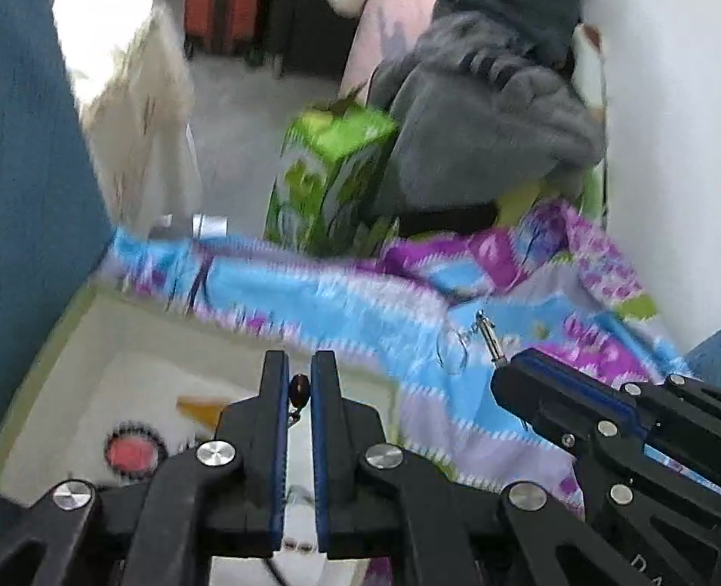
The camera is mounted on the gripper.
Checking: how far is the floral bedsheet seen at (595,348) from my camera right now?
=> About 578 millimetres.
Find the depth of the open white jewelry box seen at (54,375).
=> Somewhere near 277 millimetres.
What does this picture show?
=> Black gripper jaws hold a small dark bead-like item above a pale open box of trinkets, with a colourful floral cloth, a green box and a grey pile of fabric behind.
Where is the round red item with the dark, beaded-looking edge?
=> In the pale open box
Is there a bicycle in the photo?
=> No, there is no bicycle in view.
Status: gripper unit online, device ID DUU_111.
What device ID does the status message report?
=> The reported device ID is DUU_111.
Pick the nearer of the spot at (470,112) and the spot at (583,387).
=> The spot at (583,387).
